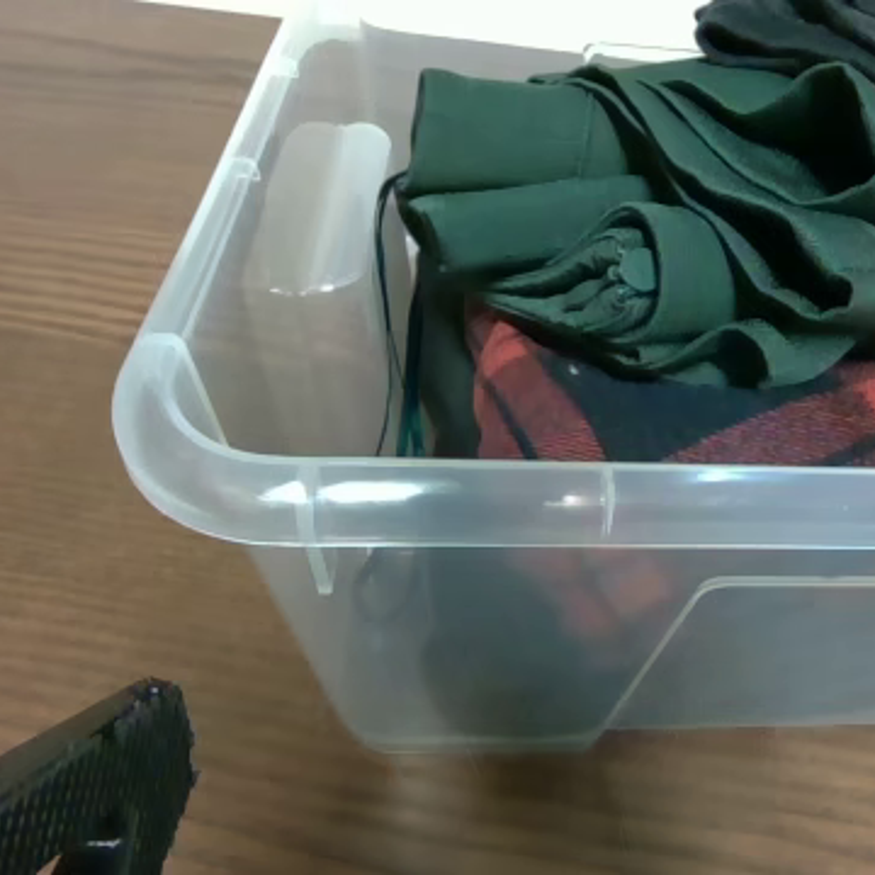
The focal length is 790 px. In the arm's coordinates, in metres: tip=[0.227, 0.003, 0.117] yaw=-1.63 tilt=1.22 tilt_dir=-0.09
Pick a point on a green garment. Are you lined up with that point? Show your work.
Green garment: pixel (815, 234)
Where the gripper would land if it went straight down: below the picture
Error right in the picture ~ 0.052 m
Error up in the picture ~ 0.097 m
Picture right, in the arm's axes = (cos(yaw), sin(yaw)) = (cos(-1.63), sin(-1.63)) = (-0.059, -0.998)
Picture up, in the arm's axes = (-sin(yaw), cos(yaw)) = (0.998, -0.059)
Move = error right * picture right + error up * picture up = 0.052 * (-0.059, -0.998) + 0.097 * (0.998, -0.059) = (0.094, -0.058) m
New position = tip + move = (0.227, 0.003) + (0.094, -0.058) = (0.321, -0.055) m
Length of the move = sqrt(0.094**2 + (-0.058)**2) = 0.110 m
Lined up (within 0.02 m)? 0.110 >= 0.02, so no
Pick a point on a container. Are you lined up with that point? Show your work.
Container: pixel (533, 606)
Where the gripper would land if it went straight down: below the picture
Error right in the picture ~ 0.003 m
Error up in the picture ~ 0.042 m
Picture right, in the arm's axes = (cos(yaw), sin(yaw)) = (cos(-1.63), sin(-1.63)) = (-0.059, -0.998)
Picture up, in the arm's axes = (-sin(yaw), cos(yaw)) = (0.998, -0.059)
Move = error right * picture right + error up * picture up = 0.003 * (-0.059, -0.998) + 0.042 * (0.998, -0.059) = (0.042, -0.005) m
New position = tip + move = (0.227, 0.003) + (0.042, -0.005) = (0.269, -0.002) m
Length of the move = sqrt(0.042**2 + (-0.005)**2) = 0.042 m
Lined up (within 0.02 m)? 0.042 >= 0.02, so no
